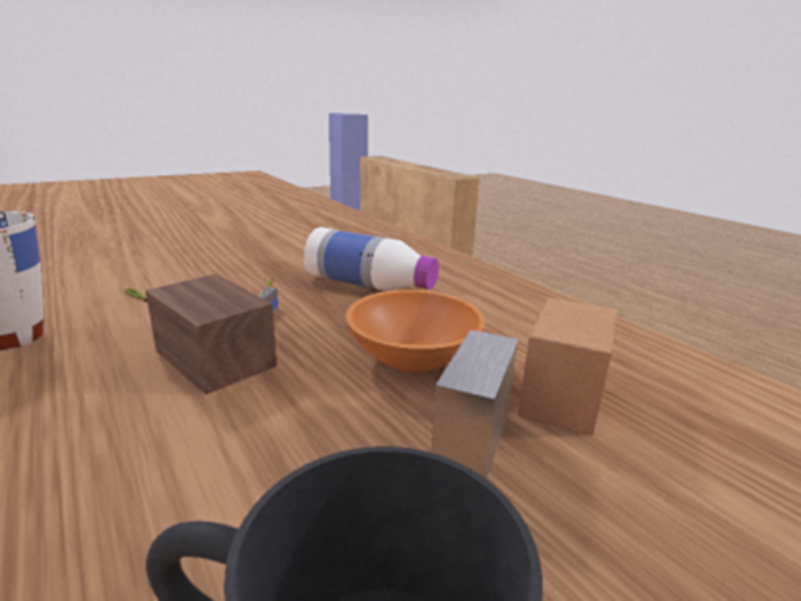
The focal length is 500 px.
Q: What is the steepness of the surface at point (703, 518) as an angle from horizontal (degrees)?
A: 0 deg.
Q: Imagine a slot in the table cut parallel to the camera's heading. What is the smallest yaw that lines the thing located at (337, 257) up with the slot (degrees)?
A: 64 deg.
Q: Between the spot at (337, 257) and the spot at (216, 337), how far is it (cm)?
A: 18.7 centimetres.
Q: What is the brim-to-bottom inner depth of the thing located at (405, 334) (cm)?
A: 3.1 centimetres.
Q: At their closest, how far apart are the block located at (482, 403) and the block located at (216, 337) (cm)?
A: 13.2 centimetres.
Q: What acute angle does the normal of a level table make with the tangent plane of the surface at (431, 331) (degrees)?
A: 49 deg.
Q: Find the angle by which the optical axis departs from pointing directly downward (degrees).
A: 67 deg.
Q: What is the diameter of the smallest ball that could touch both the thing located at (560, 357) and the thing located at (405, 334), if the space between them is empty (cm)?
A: 3.4 centimetres.
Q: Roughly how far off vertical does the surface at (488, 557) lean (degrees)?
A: 5 deg.
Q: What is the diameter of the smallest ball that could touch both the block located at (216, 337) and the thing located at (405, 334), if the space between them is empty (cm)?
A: 4.8 centimetres.
